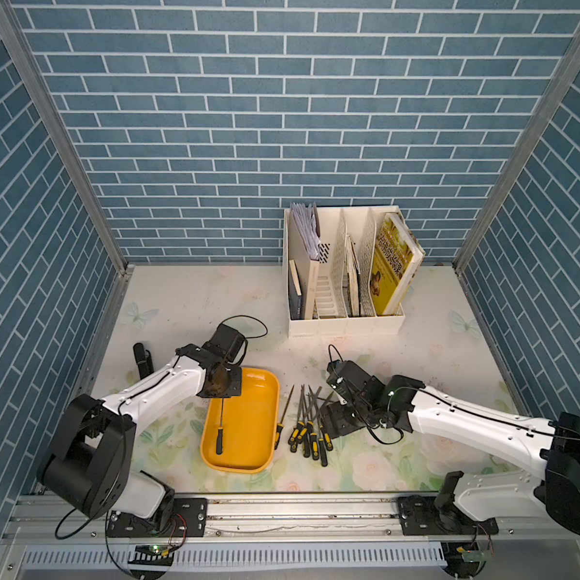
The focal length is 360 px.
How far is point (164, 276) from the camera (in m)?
1.214
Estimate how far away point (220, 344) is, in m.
0.713
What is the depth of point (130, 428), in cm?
44.0
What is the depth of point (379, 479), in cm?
80.7
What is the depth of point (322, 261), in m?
1.164
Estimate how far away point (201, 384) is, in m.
0.614
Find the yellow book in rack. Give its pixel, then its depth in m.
(398, 256), 0.941 m
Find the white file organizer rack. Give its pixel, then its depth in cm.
(341, 277), 103.2 cm
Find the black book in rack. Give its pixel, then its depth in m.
(297, 302), 0.933 m
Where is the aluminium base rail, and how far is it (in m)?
(343, 530), 0.741 m
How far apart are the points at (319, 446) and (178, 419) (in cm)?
35.4
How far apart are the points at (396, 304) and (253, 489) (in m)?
0.610
